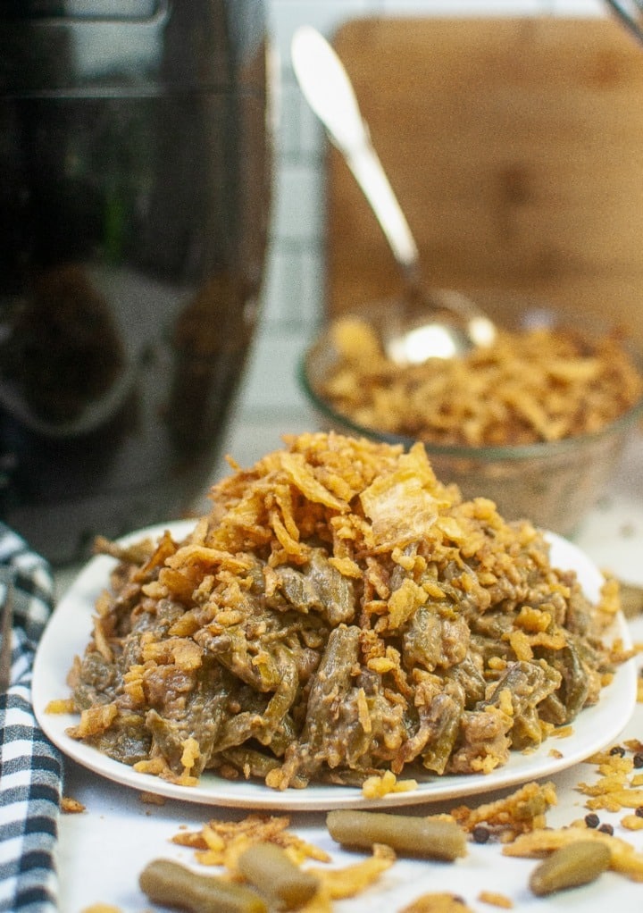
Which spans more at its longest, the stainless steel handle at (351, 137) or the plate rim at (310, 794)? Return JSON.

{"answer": "plate rim"}

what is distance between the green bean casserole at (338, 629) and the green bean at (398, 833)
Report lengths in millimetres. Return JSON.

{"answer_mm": 61}

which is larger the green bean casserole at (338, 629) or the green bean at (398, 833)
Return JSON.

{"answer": "green bean casserole"}

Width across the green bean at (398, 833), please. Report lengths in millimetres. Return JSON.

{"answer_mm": 10}

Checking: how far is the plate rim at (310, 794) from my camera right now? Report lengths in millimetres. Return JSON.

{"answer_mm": 451}

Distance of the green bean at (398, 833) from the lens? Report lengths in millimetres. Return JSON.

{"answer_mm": 436}

